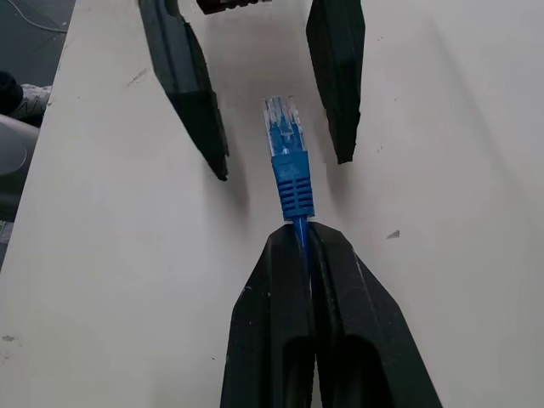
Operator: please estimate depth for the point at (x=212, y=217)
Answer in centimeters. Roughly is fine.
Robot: 15
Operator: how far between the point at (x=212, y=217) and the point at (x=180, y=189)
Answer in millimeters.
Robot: 20
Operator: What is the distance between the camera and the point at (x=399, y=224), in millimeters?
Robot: 146
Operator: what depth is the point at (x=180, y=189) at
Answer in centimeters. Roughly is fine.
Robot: 15
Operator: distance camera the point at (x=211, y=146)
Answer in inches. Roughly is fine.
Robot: 5
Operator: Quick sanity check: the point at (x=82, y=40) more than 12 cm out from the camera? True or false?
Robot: True
